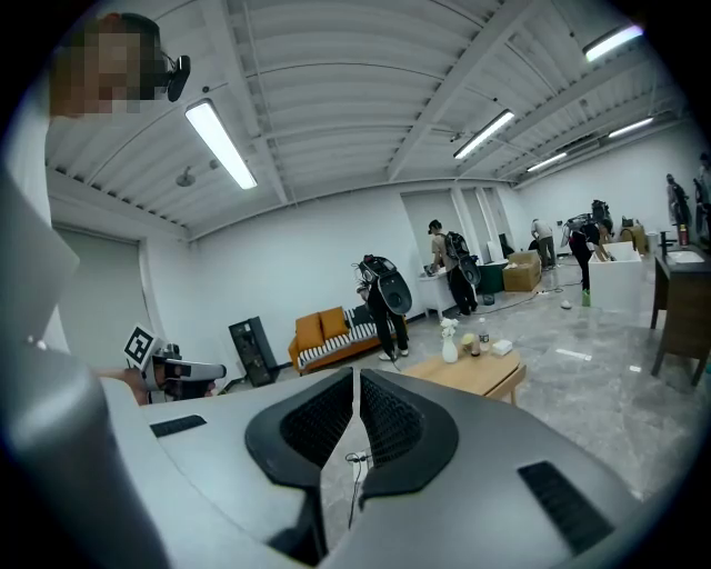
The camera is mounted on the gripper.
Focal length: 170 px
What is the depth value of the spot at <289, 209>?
Approx. 2.66 metres
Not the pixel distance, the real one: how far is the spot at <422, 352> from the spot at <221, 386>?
Approx. 3.12 metres
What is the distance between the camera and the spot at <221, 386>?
Approx. 2.05 metres
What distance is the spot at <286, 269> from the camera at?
Approx. 2.67 metres
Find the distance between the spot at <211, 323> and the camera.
Approx. 2.37 metres
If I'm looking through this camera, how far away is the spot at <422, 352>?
Approx. 1.98 metres
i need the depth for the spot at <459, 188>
Approx. 3.41 metres
